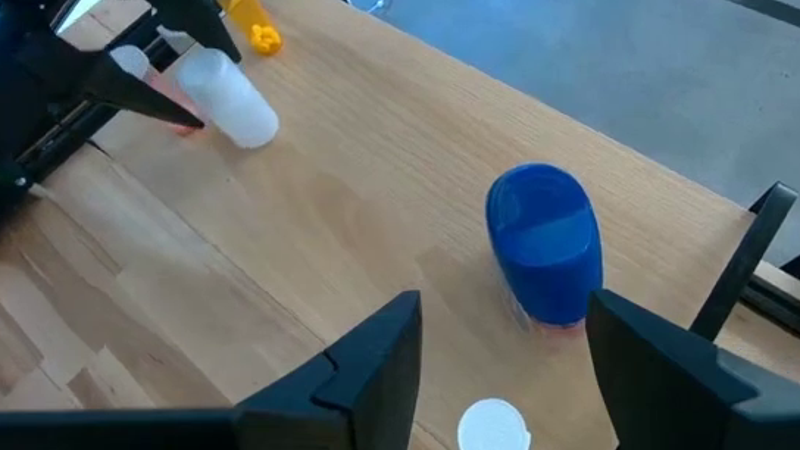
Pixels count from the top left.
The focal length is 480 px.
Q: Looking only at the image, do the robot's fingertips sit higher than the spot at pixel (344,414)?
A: yes
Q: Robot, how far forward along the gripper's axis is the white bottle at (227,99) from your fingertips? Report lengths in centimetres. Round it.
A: 20
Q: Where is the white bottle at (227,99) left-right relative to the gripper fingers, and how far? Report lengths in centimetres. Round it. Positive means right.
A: -15
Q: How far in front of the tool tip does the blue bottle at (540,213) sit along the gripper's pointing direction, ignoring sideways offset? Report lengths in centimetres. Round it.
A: 7
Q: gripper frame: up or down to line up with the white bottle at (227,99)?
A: up
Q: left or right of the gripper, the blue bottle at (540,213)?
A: right
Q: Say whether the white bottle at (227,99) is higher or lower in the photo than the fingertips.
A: higher
